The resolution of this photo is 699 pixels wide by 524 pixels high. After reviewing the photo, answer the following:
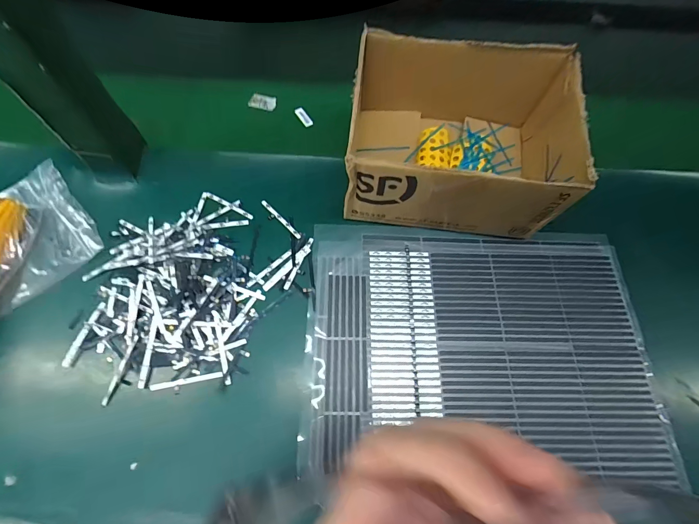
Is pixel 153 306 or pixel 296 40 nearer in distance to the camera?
pixel 153 306

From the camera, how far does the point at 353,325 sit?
1.061 ft

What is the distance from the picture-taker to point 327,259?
34.9 centimetres

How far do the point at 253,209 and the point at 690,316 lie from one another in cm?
97.7

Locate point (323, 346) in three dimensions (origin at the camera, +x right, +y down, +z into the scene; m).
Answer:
(-0.023, 0.077, 0.315)

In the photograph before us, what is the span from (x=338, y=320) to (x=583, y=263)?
0.837 feet

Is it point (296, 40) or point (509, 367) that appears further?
point (296, 40)

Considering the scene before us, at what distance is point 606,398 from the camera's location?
30.2cm

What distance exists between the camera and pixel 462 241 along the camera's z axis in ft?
1.182

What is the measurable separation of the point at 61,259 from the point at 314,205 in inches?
10.14

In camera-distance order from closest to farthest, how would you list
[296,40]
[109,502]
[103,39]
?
[109,502]
[103,39]
[296,40]

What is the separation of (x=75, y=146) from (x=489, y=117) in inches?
17.45

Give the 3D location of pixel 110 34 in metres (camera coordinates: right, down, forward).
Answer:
(-0.448, -0.427, 0.650)

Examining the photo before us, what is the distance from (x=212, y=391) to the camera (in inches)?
11.68

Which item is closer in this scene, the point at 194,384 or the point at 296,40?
the point at 194,384

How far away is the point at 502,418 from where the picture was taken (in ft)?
0.969

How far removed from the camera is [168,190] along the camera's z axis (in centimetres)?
37.6

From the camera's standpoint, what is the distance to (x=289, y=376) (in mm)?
305

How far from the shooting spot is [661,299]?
89.4 cm

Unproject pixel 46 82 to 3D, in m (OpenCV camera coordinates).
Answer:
(-0.234, -0.138, 0.268)

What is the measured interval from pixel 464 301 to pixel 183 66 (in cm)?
77.4

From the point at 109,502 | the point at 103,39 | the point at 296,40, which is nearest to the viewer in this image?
the point at 109,502
